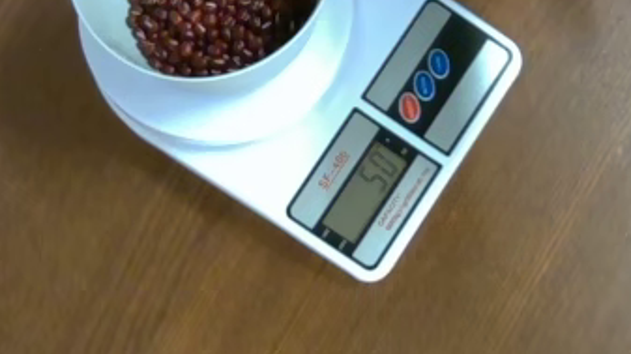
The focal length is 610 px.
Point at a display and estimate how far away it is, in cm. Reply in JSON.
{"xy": [381, 171], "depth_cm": 32.0}
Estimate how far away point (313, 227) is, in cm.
31.6
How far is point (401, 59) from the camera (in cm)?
32.3
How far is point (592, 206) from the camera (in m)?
0.332
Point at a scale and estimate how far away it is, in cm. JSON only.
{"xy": [334, 147], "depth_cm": 31.9}
